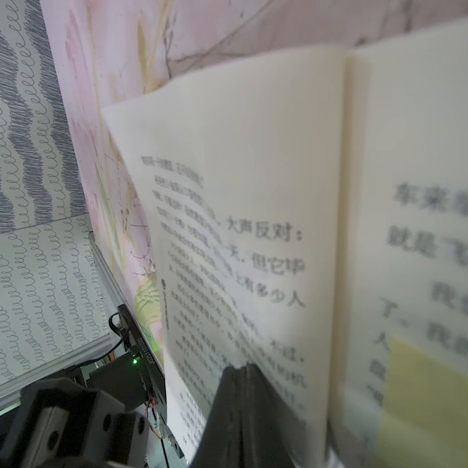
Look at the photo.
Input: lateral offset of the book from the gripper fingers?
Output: Right 38mm.
